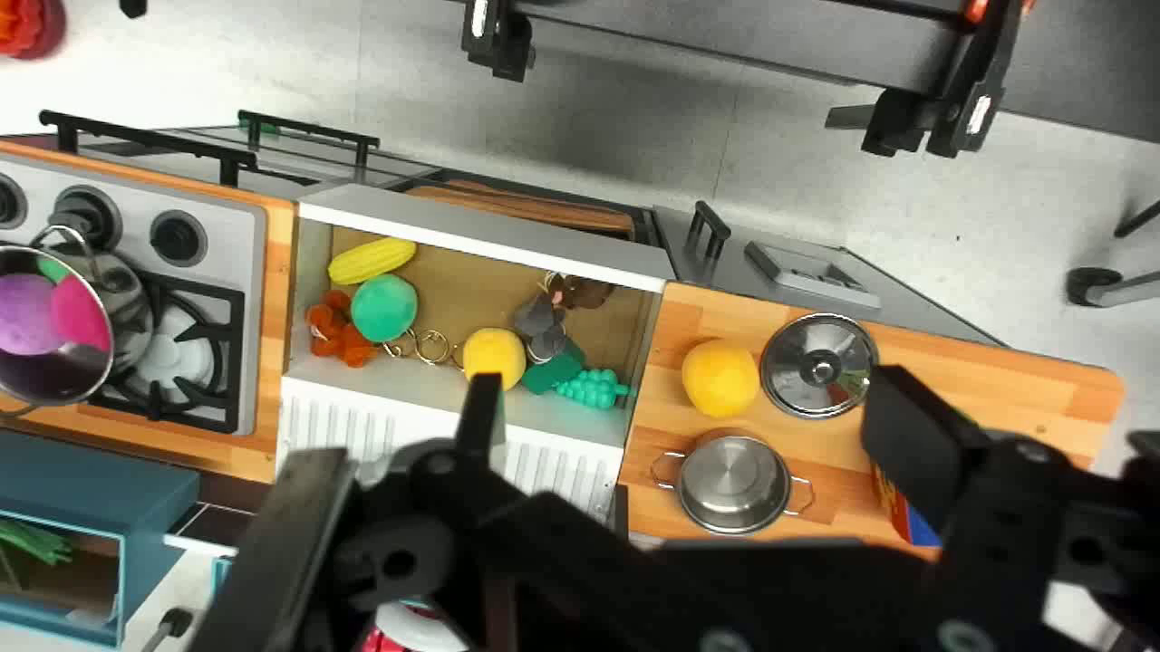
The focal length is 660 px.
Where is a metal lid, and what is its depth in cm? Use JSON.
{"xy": [820, 367], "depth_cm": 56.2}
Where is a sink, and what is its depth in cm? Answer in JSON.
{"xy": [507, 237], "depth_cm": 62.9}
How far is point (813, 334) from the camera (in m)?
0.561
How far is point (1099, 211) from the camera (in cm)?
105.1
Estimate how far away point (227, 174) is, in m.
0.650
